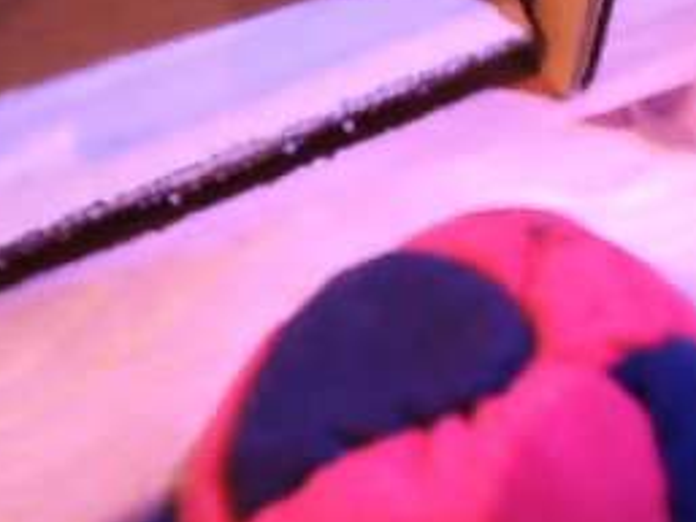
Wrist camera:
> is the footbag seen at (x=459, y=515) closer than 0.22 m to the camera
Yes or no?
Yes
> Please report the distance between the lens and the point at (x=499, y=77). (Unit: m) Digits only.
0.181
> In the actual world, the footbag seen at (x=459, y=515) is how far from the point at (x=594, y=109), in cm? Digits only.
9.7
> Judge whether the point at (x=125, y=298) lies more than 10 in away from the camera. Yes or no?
No
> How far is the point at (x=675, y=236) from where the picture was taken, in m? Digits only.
0.167
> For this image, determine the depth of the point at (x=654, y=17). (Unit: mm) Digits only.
192
